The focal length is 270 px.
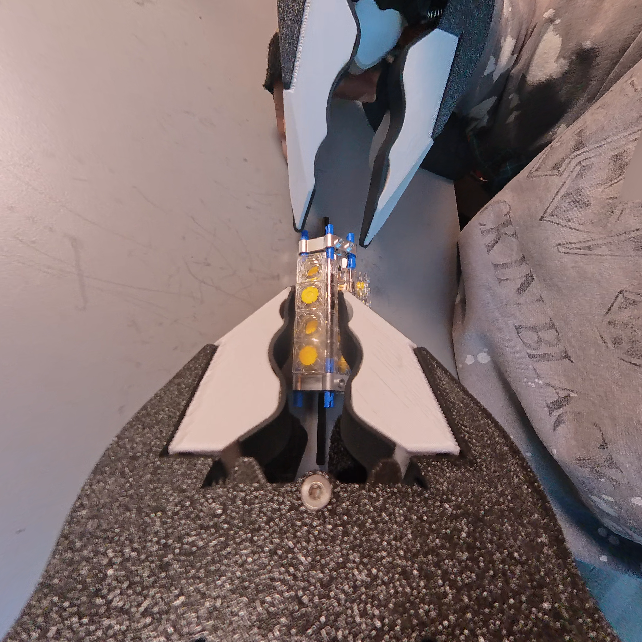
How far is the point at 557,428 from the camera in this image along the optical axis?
0.191 metres

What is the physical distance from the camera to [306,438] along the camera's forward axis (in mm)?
146

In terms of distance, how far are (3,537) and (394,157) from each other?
0.214 metres

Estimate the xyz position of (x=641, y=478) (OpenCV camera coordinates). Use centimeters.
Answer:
(19.2, 9.4, 16.1)

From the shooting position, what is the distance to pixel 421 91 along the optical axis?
0.439ft

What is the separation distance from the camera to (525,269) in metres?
0.222

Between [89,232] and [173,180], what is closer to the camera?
[89,232]

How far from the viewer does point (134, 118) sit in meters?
0.133

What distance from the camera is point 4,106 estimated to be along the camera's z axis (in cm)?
10.6

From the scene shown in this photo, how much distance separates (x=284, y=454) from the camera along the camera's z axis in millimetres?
137

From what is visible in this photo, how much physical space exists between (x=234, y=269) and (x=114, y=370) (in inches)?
2.78

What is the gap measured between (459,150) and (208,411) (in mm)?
381

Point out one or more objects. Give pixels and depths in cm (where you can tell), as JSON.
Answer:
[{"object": "grey table", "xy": [138, 173], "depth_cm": 12.9}, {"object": "printed grey garment", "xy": [556, 313], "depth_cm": 20.2}, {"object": "clear block assembly", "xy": [311, 323]}]

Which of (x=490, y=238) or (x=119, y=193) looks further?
(x=490, y=238)

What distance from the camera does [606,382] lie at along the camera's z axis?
17.6 cm

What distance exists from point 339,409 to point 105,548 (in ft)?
0.410

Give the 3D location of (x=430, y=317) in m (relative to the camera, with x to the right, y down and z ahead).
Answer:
(0.096, -0.003, 0.238)

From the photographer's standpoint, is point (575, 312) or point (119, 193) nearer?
point (119, 193)
